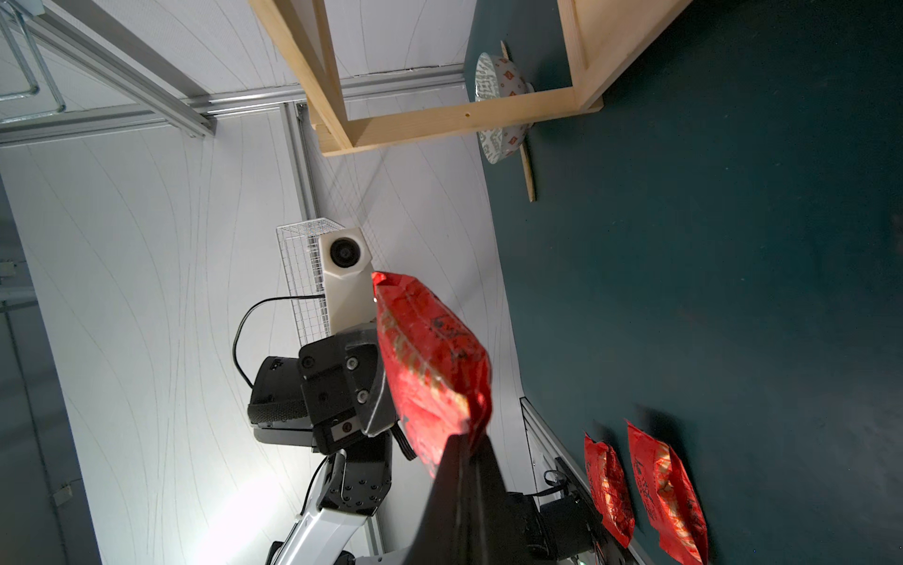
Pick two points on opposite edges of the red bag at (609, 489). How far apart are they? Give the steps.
Actual size ≈ 4.1 cm
Edges: (590, 494), (626, 485)
Size in the image = √((626 − 590)² + (494 − 485)²) = 37 px
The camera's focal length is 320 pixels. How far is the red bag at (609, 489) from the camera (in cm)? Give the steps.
Distance from the camera = focal length × actual size ÷ size in the image = 320 × 4.1 ÷ 37 = 35.5 cm
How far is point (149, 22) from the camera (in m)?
0.473
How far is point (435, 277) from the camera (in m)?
0.725
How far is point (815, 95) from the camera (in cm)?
13.1
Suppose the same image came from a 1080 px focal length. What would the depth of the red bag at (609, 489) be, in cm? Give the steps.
Distance from the camera = focal length × actual size ÷ size in the image = 1080 × 4.1 ÷ 37 = 119.7 cm
